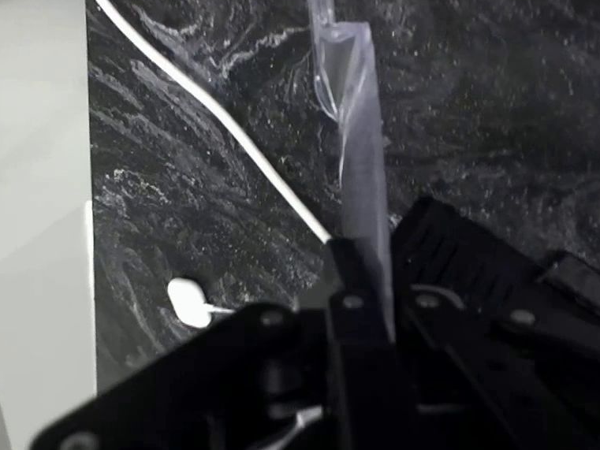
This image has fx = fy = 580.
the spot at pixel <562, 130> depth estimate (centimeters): 35.9
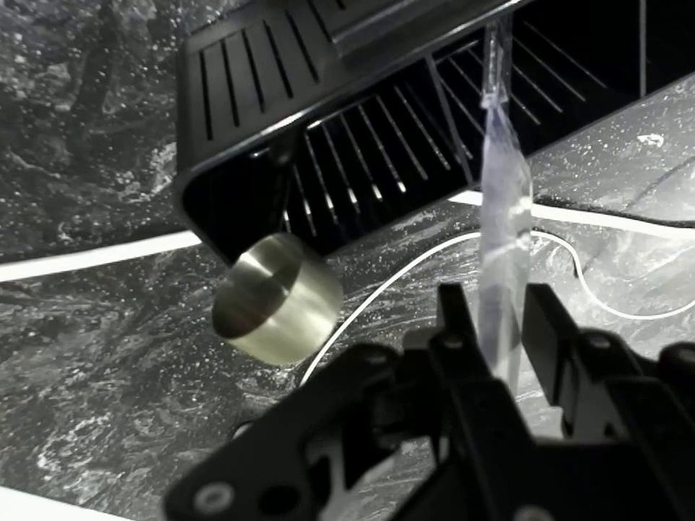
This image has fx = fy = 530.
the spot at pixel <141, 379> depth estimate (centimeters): 43.0
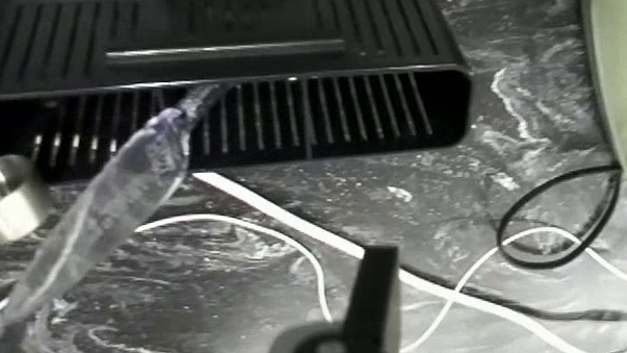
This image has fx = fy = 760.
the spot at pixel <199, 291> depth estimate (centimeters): 70.8
